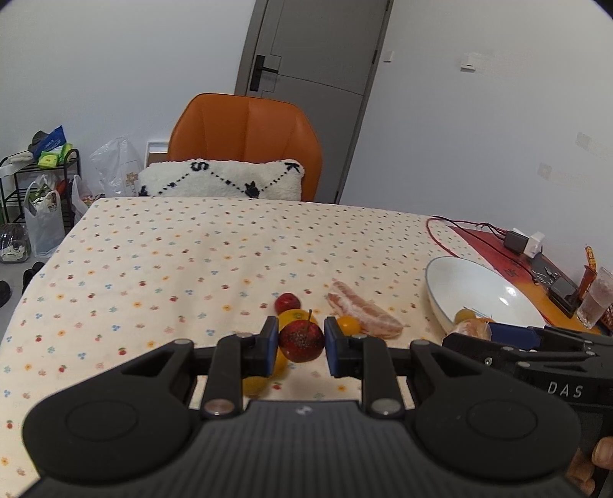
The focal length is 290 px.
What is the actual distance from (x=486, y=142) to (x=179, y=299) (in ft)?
4.035

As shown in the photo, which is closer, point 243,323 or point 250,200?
point 243,323

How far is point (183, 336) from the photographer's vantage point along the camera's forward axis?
21.8cm

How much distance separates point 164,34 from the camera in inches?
44.93

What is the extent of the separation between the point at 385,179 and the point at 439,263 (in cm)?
138.3

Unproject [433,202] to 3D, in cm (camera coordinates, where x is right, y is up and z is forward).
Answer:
(63.1, 26.2, 126.3)

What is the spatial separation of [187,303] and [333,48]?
1.889 metres

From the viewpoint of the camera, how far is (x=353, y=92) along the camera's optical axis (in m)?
1.709

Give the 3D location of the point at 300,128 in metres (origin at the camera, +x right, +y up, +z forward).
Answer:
(-0.008, 0.412, 0.861)

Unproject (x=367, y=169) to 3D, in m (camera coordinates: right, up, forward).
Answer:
(0.422, 0.574, 1.800)

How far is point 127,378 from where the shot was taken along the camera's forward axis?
0.207 feet

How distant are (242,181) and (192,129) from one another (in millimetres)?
219

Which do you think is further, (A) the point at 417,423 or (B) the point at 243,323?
(B) the point at 243,323

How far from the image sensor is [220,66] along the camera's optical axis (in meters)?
1.384

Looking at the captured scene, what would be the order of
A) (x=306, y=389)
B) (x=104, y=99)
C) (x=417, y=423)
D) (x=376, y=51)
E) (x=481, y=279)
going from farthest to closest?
(x=376, y=51)
(x=104, y=99)
(x=481, y=279)
(x=306, y=389)
(x=417, y=423)

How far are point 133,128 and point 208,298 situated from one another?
5.641 feet

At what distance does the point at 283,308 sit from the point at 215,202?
26.7cm

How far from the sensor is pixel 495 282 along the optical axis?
0.365 meters

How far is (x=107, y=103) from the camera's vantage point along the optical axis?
4.106ft

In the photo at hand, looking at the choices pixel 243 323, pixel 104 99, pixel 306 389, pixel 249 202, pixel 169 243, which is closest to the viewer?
pixel 306 389

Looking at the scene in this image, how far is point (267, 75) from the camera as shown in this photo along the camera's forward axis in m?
1.497

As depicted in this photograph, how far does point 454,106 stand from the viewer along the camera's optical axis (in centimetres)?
107.2

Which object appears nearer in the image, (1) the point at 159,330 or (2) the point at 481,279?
(1) the point at 159,330
